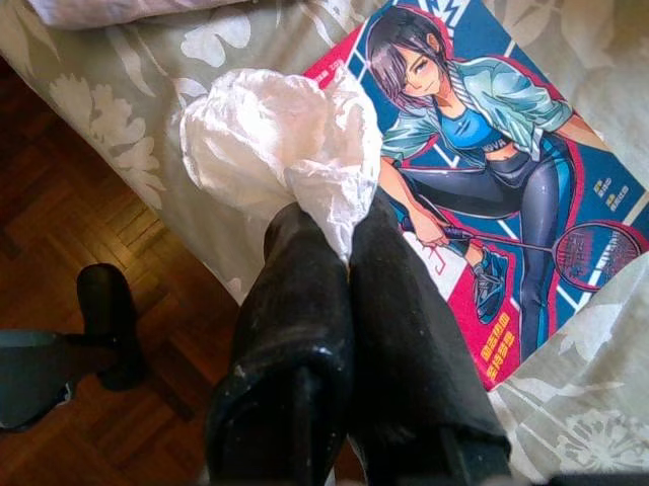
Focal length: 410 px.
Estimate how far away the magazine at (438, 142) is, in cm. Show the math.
Real size ≈ 18.2 cm
Edge pixels: (346, 37), (581, 305)
Size in pixels = sqrt((581 - 346)^2 + (305 - 37)^2) = 356 px
Depth = focal length * real size / size in pixels = 410 * 18.2 / 356 = 21.0 cm
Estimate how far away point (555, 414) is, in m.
0.226
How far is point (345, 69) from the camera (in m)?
0.198
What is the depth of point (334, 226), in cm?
6.9
